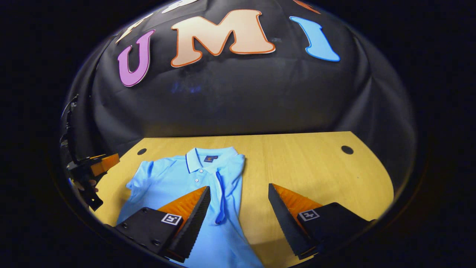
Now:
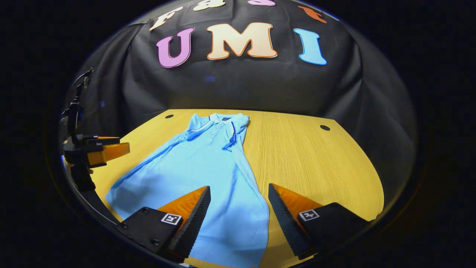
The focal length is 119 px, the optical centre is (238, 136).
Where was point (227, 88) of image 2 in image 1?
[207, 106]
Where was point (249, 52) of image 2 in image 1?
[232, 48]
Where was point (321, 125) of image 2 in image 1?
[342, 147]
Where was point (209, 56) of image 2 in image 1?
[173, 63]
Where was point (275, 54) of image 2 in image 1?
[272, 48]
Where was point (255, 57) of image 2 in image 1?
[243, 54]
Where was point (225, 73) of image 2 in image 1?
[201, 84]
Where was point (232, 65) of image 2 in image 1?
[210, 70]
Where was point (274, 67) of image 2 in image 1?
[273, 67]
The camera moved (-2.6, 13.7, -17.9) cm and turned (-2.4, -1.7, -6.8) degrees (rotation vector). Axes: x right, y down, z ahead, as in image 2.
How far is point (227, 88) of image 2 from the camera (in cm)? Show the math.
Match in image 1: (207, 106)
Lens distortion: too large to triangulate
Depth ≈ 58.4 cm
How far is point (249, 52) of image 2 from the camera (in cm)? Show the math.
Match in image 1: (232, 48)
Lens distortion: too large to triangulate
Depth ≈ 44.2 cm
